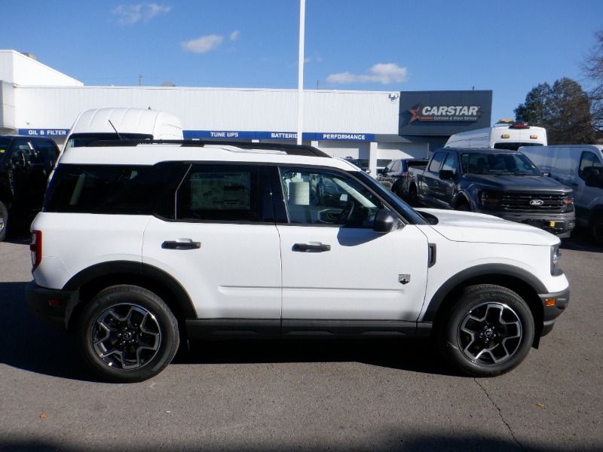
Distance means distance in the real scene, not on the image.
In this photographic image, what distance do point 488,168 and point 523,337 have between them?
7.76 m

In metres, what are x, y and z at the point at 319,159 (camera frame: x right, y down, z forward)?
(0.15, -0.56, 4.73)

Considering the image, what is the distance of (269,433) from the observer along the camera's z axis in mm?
3725

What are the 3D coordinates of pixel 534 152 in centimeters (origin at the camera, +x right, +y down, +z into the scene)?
(622, -196, 1514)

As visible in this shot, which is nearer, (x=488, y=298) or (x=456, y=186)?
(x=488, y=298)

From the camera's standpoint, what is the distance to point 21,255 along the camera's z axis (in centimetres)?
975

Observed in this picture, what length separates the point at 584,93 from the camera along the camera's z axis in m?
34.4

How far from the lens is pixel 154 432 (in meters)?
3.72

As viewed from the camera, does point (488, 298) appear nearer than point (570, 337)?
Yes

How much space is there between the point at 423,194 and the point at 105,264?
11.2 metres

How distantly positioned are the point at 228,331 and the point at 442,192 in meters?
9.17

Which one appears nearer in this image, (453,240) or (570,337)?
(453,240)

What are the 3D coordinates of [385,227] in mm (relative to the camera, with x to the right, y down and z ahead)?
(640, 9, 4324)

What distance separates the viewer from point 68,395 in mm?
4277

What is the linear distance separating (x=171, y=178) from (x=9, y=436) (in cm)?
212

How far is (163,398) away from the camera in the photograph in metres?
4.23

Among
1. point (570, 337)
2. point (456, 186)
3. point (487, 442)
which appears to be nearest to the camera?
point (487, 442)

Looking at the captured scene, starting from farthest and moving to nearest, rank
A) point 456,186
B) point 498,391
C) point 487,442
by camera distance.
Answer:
point 456,186 > point 498,391 > point 487,442

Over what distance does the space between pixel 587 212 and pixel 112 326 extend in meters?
10.9

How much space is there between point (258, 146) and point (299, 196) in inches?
28.6

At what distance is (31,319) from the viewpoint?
6.09 m

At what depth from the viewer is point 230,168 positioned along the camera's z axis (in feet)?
15.1

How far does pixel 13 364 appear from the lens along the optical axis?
4.84 m
